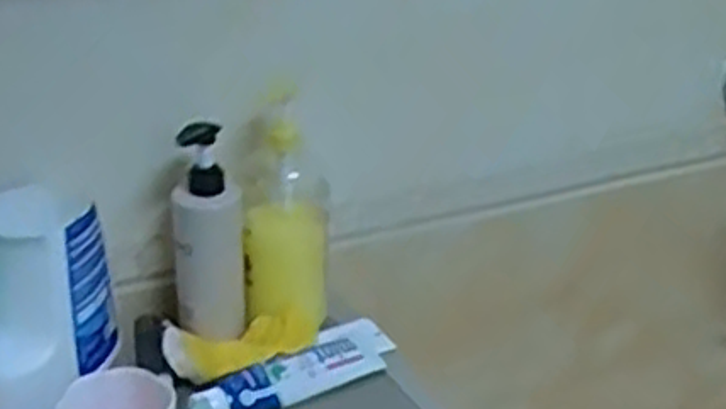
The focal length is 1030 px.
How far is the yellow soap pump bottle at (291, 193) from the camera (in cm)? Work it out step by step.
Edges: (286, 87), (283, 313)
Physical size ≈ 22.3 cm
Size in pixels = √((286 − 283)² + (313 − 87)²) = 226 px
Depth = focal length × physical size ÷ size in pixels = 1030 × 22.3 ÷ 226 = 101.6 cm
